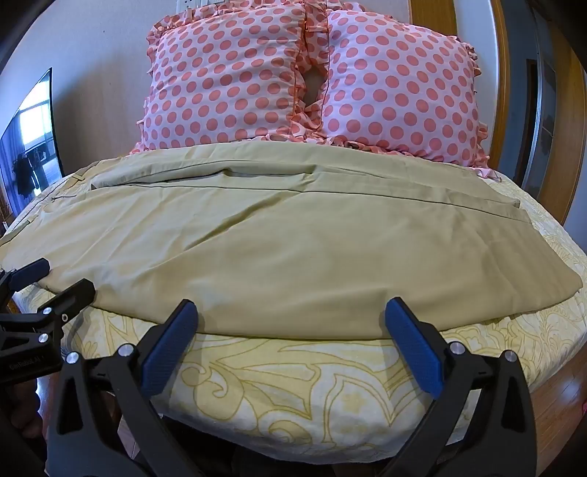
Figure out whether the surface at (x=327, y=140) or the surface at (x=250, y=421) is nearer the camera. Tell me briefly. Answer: The surface at (x=250, y=421), it seems.
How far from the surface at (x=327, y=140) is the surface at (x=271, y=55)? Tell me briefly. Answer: Close to 245mm.
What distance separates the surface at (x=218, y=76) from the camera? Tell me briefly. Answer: Somewhere near 389mm.
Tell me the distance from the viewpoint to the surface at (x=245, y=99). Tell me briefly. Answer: The depth is 408mm.
